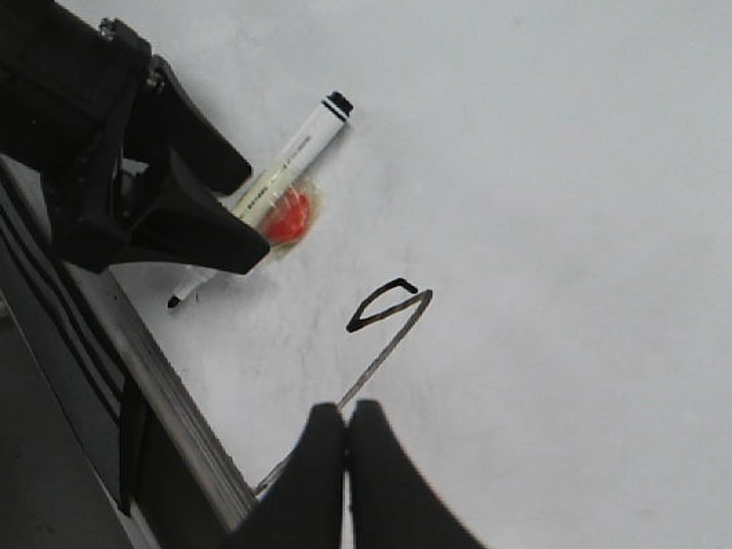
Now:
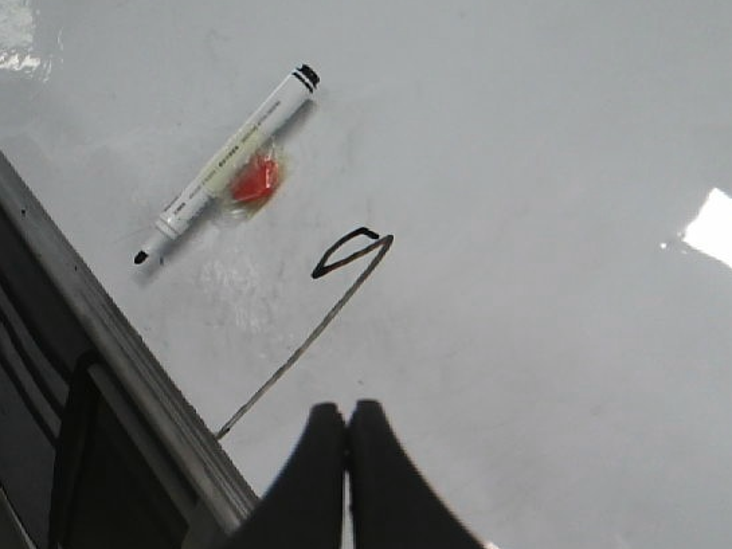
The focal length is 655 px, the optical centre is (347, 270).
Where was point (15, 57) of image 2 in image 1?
hidden
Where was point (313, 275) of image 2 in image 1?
[348, 328]
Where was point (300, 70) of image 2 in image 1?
[330, 98]
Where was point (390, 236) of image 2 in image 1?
[429, 292]
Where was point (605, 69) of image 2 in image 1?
[681, 105]
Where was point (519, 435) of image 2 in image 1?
[559, 531]
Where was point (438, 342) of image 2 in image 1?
[477, 418]
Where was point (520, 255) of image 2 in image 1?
[570, 328]
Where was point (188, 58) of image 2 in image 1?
[217, 64]
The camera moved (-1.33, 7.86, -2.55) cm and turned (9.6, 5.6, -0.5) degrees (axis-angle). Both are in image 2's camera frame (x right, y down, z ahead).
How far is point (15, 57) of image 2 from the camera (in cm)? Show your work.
Same point in image 1: hidden, so can't triangulate
Depth by eye ≈ 48.1 cm
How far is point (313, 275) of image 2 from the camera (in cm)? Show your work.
Same point in image 1: (348, 328)
Lens distortion: small
Without the rotation = (348, 328) rotated by (-9.6, -5.6, 0.5) degrees = (282, 442)
Parallax in y = 442 − 275 = 167 px
Pixels from centre = 442 − 270 = 172 px
Depth = (focal length × move down − pixels from centre × move ahead) / parallax = (655 × 7.86 − 172 × (-2.55)) / 167 = (5148.3 − (-438.6)) / 167 = 5586.9 / 167 = 33.5 cm
